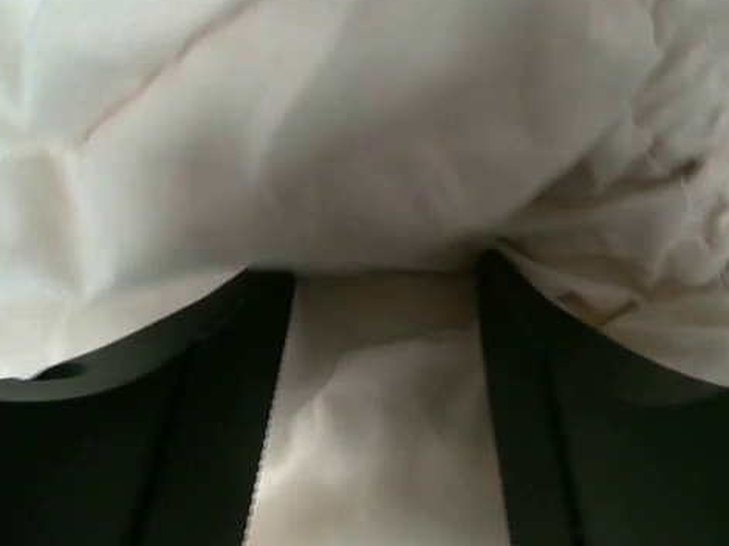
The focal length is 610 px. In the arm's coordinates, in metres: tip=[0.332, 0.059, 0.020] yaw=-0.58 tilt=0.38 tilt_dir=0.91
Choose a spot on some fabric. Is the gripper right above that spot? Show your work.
Fabric: pixel (592, 44)
Where the gripper would land: (383, 263)
Offset right in the image ≈ 0.045 m
Offset up in the image ≈ 0.053 m
Image right, in the arm's axes = (cos(yaw), sin(yaw)) = (cos(-0.58), sin(-0.58)) = (0.836, -0.548)
Image up, in the arm's axes = (-sin(yaw), cos(yaw)) = (0.548, 0.836)
Move = offset right · image right + offset up · image up = 0.045 · (0.836, -0.548) + 0.053 · (0.548, 0.836) = (0.067, 0.020) m
Target = tip + move = (0.332, 0.059) + (0.067, 0.020) = (0.399, 0.079) m
Length of the move = √(0.067² + 0.020²) = 0.070 m
Lined up (within 0.02 m)? 0.070 ≥ 0.02, so no
